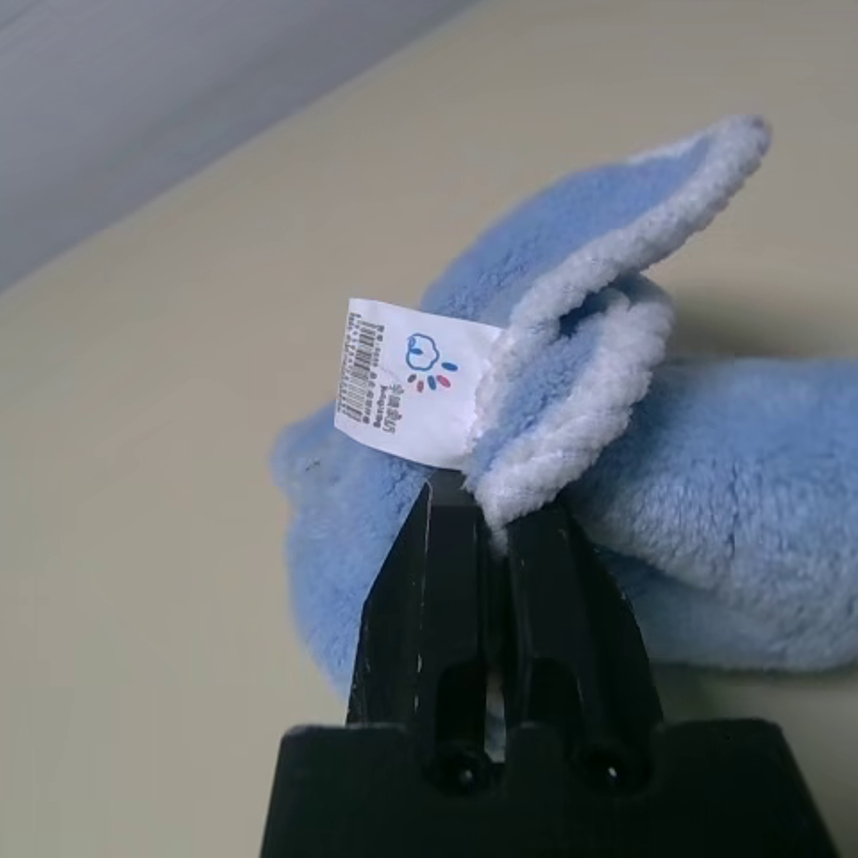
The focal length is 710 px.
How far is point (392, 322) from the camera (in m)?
0.132
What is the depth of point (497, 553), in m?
0.101
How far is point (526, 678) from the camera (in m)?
0.078
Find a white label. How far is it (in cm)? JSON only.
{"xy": [404, 378], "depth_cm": 13.1}
